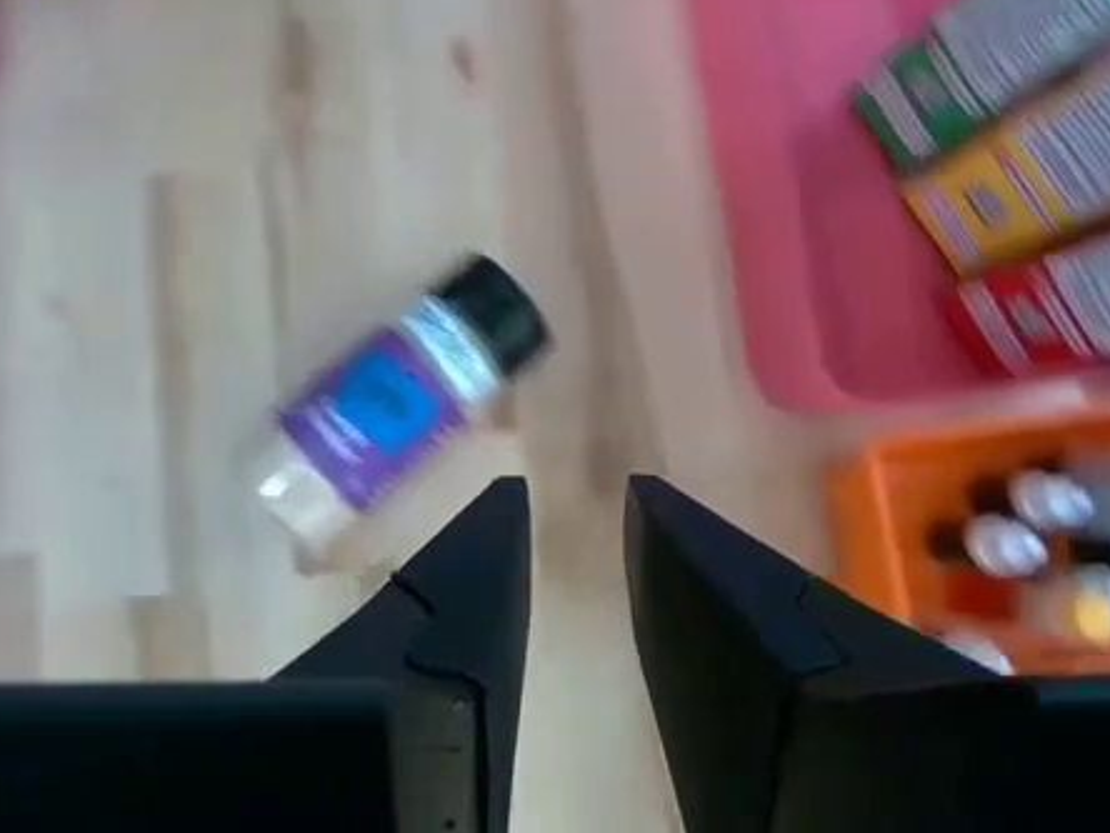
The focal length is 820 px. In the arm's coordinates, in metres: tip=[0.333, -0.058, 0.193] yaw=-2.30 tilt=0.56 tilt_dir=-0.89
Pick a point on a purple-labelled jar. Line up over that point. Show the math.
Purple-labelled jar: at (388, 403)
Spot straight below the gripper: (489, 532)
Error right in the picture: about -0.036 m
Error up in the picture: about 0.040 m
Picture right, in the arm's axes = (cos(yaw), sin(yaw)) = (cos(-2.30), sin(-2.30)) = (-0.666, -0.746)
Picture up, in the arm's axes = (-sin(yaw), cos(yaw)) = (0.746, -0.666)
Move = error right * picture right + error up * picture up = -0.036 * (-0.666, -0.746) + 0.040 * (0.746, -0.666) = (0.054, 0.000) m
Goal = tip + move = (0.333, -0.058) + (0.054, 0.000) = (0.387, -0.058) m
Distance to move = sqrt(0.054^2 + 0.000^2) = 0.054 m
Lined up already (within 0.02 m)? 0.054 >= 0.02, so no
